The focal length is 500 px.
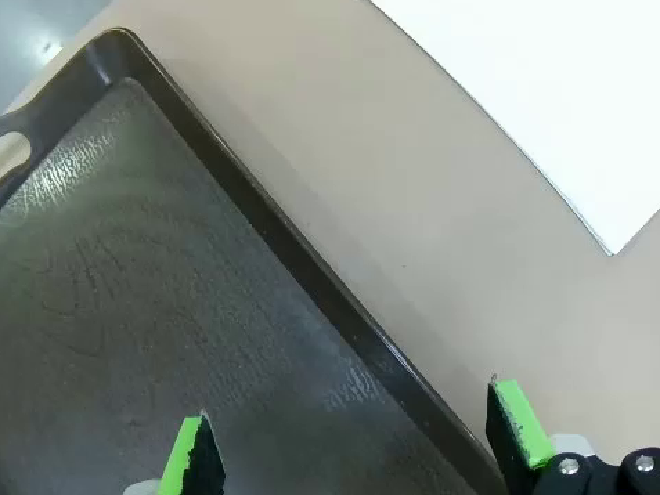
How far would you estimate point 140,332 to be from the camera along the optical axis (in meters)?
0.258

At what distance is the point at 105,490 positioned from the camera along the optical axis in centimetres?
24.8

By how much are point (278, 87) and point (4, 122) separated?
19.8 cm

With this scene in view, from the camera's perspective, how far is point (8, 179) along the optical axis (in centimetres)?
28.7

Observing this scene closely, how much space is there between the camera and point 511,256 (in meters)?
0.239

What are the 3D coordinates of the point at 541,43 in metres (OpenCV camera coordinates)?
(0.121, -0.115, 0.251)

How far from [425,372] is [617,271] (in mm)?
113

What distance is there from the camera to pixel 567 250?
0.235m

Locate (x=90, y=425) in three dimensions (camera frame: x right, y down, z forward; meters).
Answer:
(-0.138, 0.104, 0.254)

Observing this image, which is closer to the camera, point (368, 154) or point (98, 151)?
point (368, 154)

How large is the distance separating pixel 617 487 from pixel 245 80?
0.263 metres

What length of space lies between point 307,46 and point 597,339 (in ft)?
0.736

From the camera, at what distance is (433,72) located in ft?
0.846

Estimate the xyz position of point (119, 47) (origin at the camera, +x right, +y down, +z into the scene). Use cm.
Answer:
(-13.2, -12.6, 27.9)

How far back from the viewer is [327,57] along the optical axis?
0.268m

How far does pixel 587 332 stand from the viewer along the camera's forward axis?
228mm

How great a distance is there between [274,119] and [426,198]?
0.306ft

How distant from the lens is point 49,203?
0.279 meters

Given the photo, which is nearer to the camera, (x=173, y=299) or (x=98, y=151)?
(x=173, y=299)

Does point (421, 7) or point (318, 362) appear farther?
point (421, 7)

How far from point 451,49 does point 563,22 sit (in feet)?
0.239
